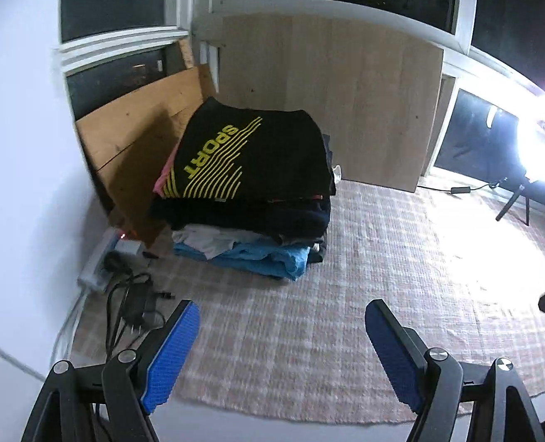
How much distance lies between the surface at (389, 352) and the surface at (392, 32), point to point? Report lengths in m. Roughly is fine. Number only.
0.65
which is deeper the surface at (389, 352) or the surface at (280, 243)
surface at (280, 243)
For this image, determine the depth of the surface at (159, 237). Report lengths in m. Roughly is fine. Number only.
0.47
how far away is the surface at (435, 223) from the camera in this shot
Report lengths in m. Roughly is fine. Number only.
0.54
Estimate the depth separation of the surface at (375, 251) relative to the surface at (455, 388). Report lengths in m. Roughly is fine. Number only.
0.42
How far are the surface at (159, 237) and the surface at (455, 388) from each other? Report lengths in m. Roughly is fine. Number only.
0.51
Depth estimate for the surface at (392, 32), please. Report lengths in m. Roughly is fine. Number only.
0.43
